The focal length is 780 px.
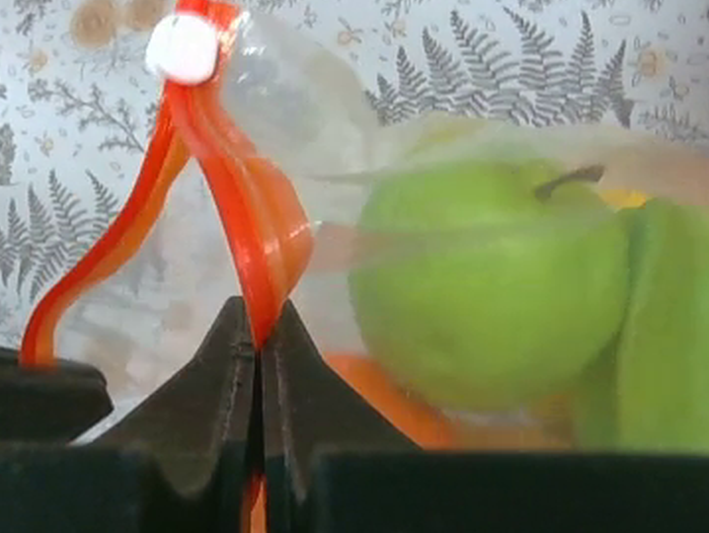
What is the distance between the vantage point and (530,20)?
0.445 metres

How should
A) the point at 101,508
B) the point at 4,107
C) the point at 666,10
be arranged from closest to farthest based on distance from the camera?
the point at 101,508 < the point at 666,10 < the point at 4,107

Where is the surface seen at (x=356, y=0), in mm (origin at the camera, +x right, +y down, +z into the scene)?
(1, -164, 473)

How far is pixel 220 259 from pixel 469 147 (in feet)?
0.537

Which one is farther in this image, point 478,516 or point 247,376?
point 247,376

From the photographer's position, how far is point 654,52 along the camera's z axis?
427mm

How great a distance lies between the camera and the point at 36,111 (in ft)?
1.720

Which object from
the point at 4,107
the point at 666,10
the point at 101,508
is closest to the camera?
the point at 101,508

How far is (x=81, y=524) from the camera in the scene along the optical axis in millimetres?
32

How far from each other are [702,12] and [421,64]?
0.149 metres

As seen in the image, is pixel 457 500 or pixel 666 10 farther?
pixel 666 10

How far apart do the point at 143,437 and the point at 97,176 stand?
45.7 cm

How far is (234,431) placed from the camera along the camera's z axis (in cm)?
8.4

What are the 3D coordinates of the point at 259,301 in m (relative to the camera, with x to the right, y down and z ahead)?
(-0.016, 0.006, 0.126)

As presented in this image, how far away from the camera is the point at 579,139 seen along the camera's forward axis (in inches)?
16.64

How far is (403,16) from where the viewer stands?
46.5cm

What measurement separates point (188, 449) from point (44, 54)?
0.525 metres

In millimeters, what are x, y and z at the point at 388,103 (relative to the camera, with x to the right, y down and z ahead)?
(19, -97, 460)

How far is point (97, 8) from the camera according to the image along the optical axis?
52.2cm

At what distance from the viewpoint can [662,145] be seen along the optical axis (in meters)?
0.418

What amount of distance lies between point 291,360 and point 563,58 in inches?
14.79

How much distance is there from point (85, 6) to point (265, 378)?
1.642 feet
